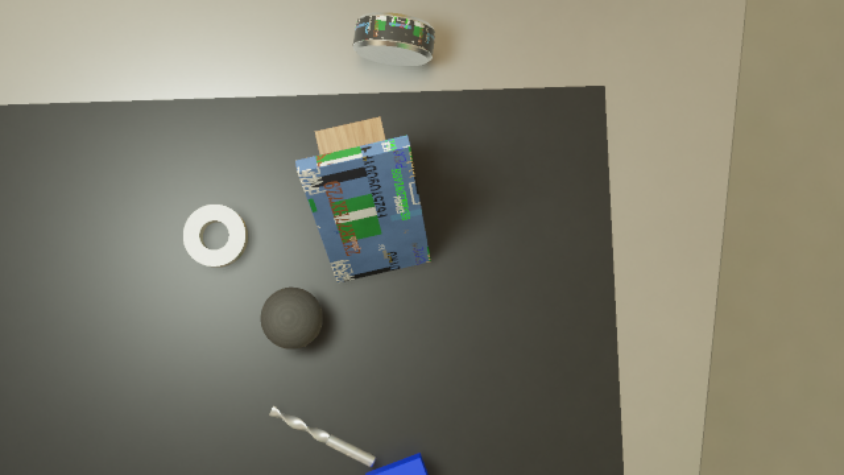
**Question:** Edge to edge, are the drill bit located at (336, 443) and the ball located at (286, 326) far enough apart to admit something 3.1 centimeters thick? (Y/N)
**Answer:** Y

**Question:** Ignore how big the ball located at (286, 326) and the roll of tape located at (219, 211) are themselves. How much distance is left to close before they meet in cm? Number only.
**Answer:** 5.8

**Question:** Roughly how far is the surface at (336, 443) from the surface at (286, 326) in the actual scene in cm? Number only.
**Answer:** 14.2

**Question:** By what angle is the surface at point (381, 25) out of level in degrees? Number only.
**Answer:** 17

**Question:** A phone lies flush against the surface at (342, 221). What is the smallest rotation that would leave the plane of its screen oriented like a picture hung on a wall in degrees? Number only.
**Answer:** 25

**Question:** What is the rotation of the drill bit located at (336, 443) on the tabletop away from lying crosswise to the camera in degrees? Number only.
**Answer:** 26

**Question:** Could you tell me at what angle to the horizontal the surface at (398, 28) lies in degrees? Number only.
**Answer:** 8

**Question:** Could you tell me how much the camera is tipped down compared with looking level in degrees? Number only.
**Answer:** 85

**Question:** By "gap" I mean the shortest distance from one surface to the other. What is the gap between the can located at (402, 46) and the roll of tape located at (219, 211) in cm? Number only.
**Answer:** 21.3

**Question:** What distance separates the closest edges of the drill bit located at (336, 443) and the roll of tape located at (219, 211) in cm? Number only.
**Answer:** 15.8

